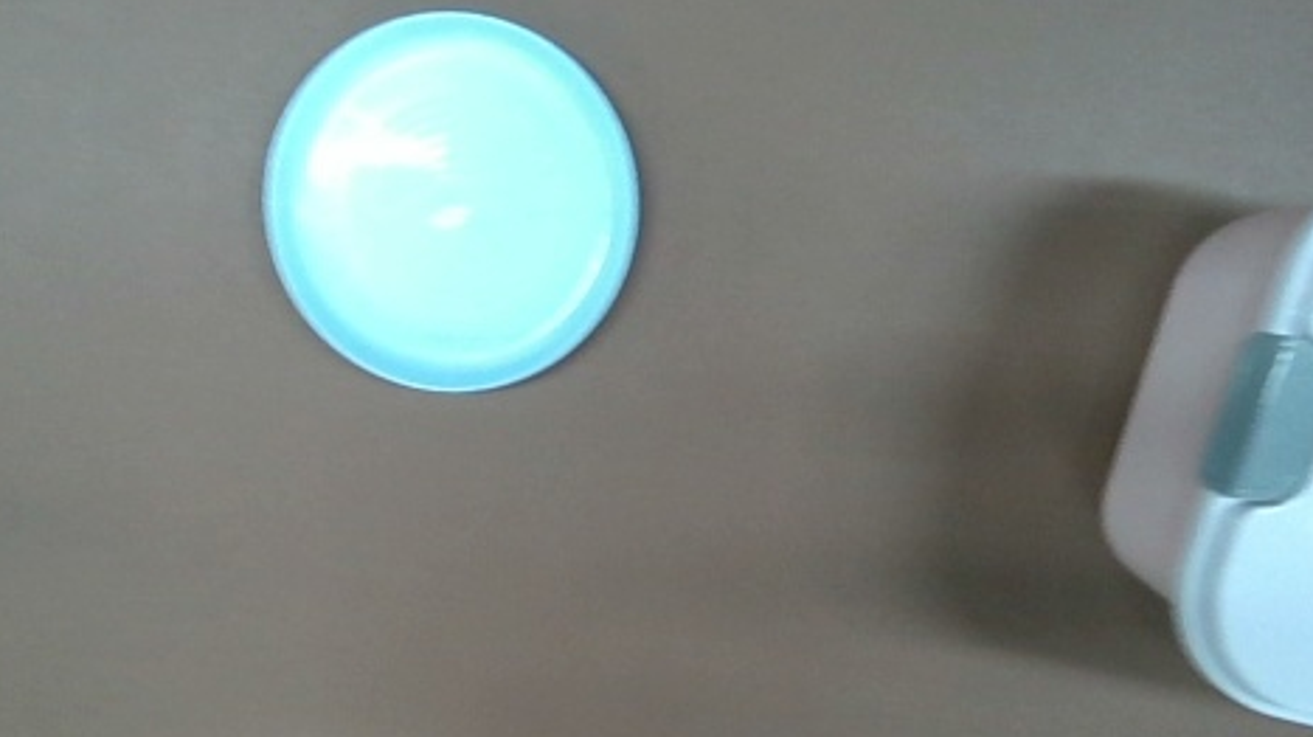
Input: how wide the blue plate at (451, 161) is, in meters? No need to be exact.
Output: Edge to edge, the blue plate at (451, 161) spans 0.19 meters.
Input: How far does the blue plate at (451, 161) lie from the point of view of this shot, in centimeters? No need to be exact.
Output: Along the camera's viewing axis, the blue plate at (451, 161) is 55 centimeters out.
